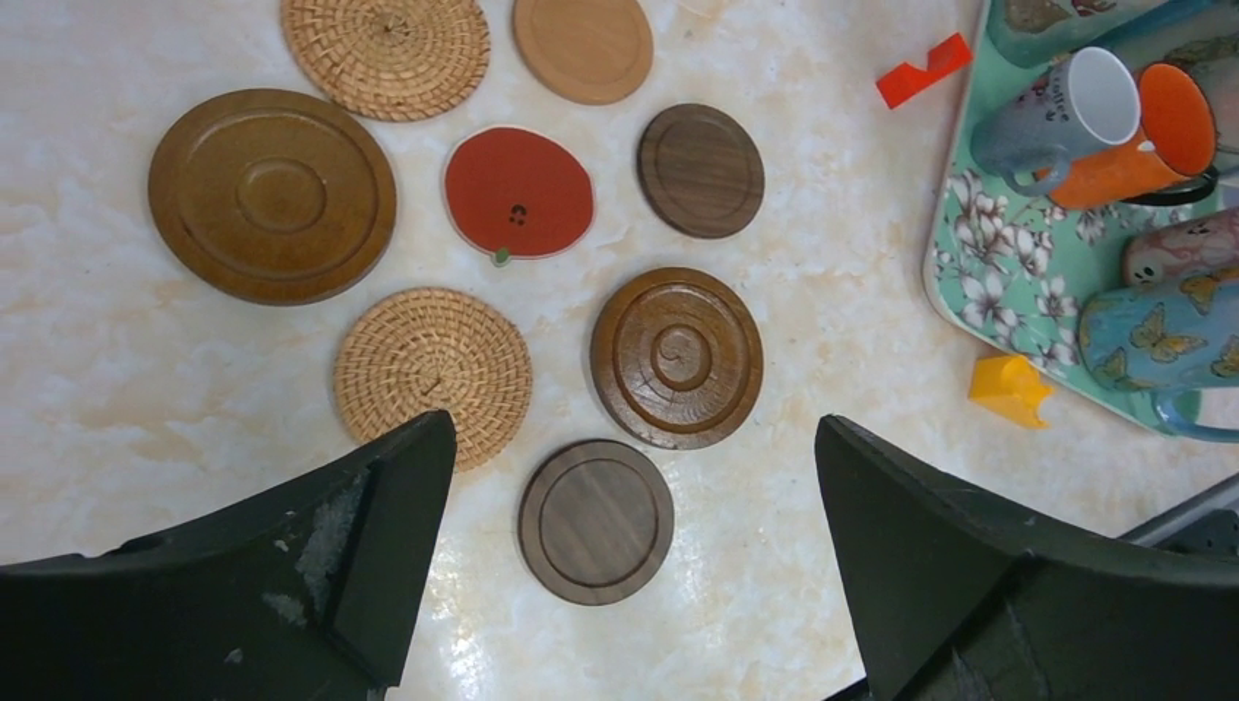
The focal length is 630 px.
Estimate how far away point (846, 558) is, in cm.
12.8
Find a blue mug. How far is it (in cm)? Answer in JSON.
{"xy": [1159, 332], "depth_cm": 45.4}
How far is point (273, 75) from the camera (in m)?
0.326
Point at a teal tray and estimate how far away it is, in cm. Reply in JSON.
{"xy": [1022, 256], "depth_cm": 50.1}
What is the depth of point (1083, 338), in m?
0.505
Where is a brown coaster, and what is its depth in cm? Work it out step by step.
Pixel: (269, 181)
Edges: (188, 110), (357, 280)
Span in the image = sqrt((357 - 188)**2 + (280 - 110)**2) = 240 px
True span ~ 11.1 cm
Distance from the camera = focal length * true span / span in the image = 630 * 11.1 / 240 = 29.1 cm
